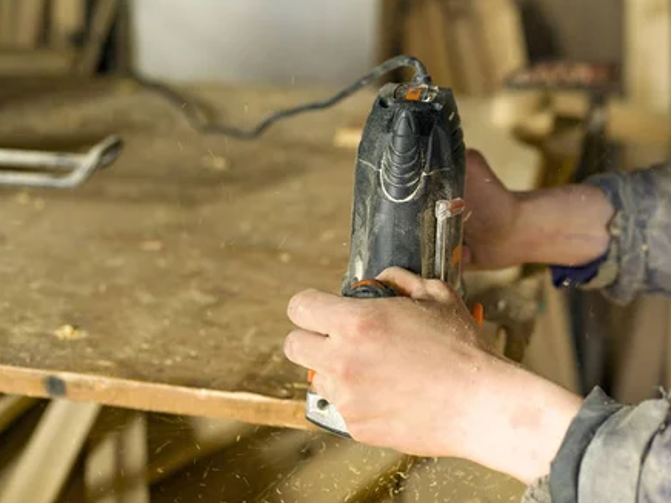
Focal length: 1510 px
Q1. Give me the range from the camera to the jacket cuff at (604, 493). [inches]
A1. 34.5 in

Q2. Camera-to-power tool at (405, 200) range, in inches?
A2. 38.7 in

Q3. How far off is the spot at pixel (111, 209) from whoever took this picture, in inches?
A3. 52.0 in

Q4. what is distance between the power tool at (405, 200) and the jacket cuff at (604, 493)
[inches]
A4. 9.4 in

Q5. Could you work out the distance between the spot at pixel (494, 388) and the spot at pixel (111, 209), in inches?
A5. 21.3 in

